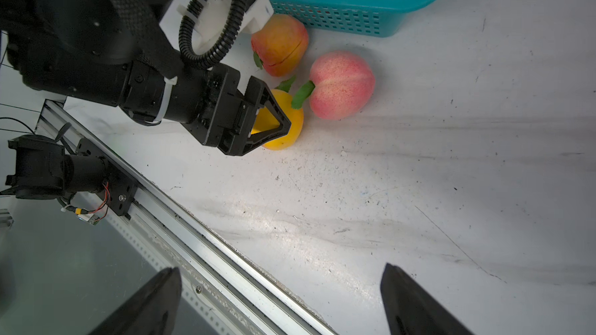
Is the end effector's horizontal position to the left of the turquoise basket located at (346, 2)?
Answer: yes
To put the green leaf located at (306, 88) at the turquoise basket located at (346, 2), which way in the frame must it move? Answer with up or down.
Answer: up
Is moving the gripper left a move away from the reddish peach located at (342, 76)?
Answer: yes
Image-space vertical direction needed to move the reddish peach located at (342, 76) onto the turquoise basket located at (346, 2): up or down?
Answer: up
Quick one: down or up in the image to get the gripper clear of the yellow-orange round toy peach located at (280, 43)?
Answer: down
